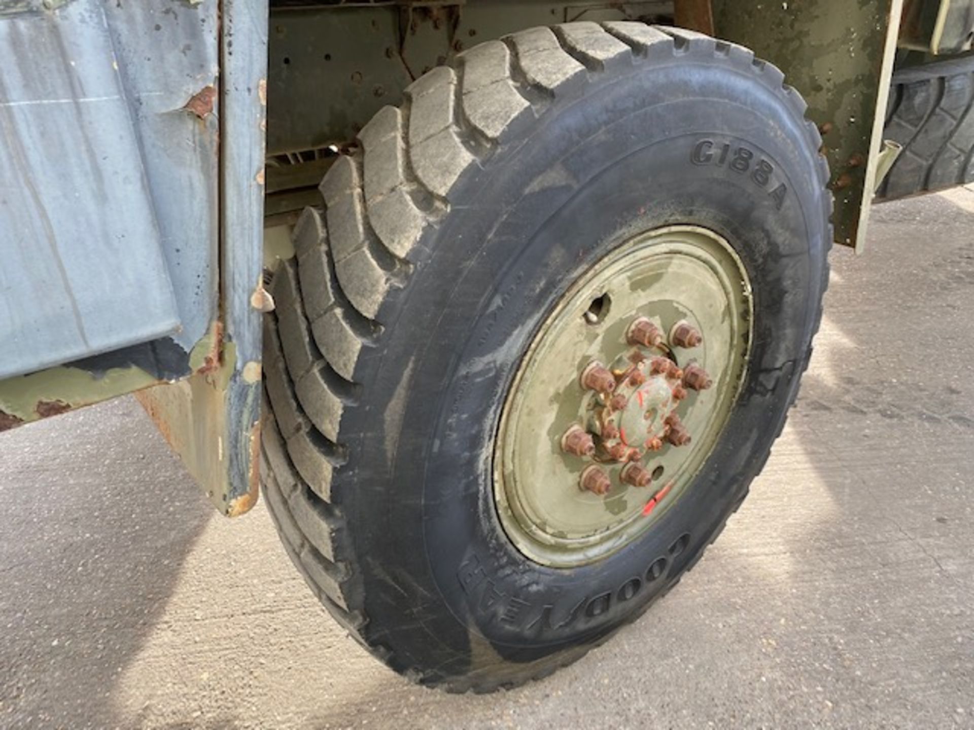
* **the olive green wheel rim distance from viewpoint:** 1.7 m
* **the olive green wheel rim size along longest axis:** 0.5 m
